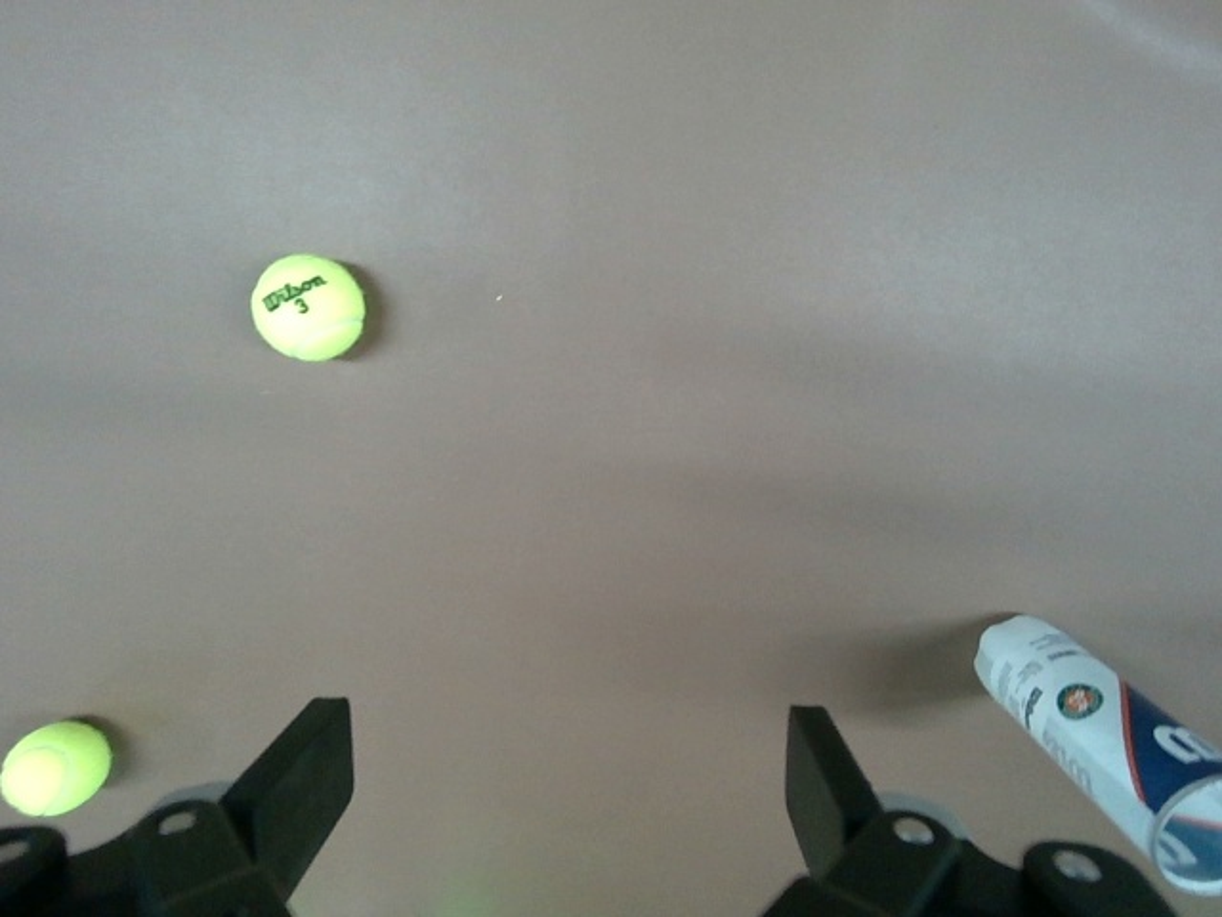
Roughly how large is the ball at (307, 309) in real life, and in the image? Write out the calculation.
Actual size ≈ 6.7 cm
Edges: (297, 359), (318, 256)
Size in pixels = sqrt((318 - 297)^2 + (359 - 256)^2) = 105 px
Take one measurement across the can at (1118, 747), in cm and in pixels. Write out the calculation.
Actual size ≈ 6.8 cm
Edges: (1079, 785), (1158, 709)
Size in pixels = sqrt((1158 - 1079)^2 + (785 - 709)^2) = 110 px
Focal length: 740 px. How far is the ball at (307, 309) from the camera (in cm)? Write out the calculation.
Depth = focal length * actual size / size in pixels = 740 * 6.7 / 105 = 47.2 cm
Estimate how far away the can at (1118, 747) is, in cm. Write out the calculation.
Depth = focal length * actual size / size in pixels = 740 * 6.8 / 110 = 45.7 cm
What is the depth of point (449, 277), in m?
0.518
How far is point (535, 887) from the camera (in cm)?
65.5
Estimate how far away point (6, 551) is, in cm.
55.7
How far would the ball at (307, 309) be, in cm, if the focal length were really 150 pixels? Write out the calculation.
Depth = focal length * actual size / size in pixels = 150 * 6.7 / 105 = 9.6 cm
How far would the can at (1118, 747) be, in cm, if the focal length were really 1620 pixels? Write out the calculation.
Depth = focal length * actual size / size in pixels = 1620 * 6.8 / 110 = 100.1 cm
